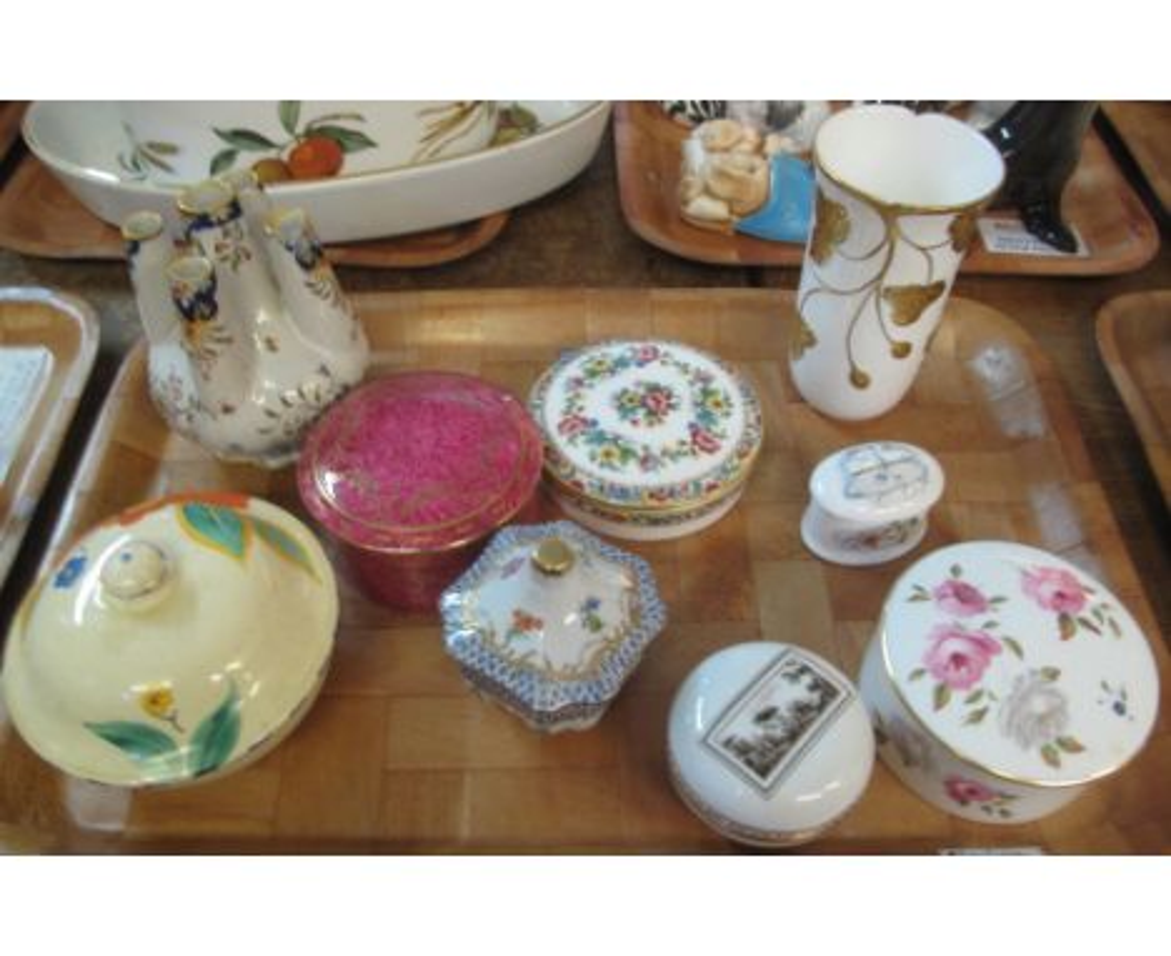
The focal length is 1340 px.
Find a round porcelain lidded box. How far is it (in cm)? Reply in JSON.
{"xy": [1007, 681], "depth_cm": 50.0}
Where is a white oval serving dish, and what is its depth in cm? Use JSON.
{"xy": [339, 196], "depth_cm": 69.2}
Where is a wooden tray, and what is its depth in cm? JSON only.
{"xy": [664, 223], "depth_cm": 75.0}
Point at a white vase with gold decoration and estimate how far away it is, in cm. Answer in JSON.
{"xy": [884, 251], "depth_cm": 57.5}
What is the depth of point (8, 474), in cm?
61.8
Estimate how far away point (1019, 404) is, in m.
0.646
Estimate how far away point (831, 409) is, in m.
0.644
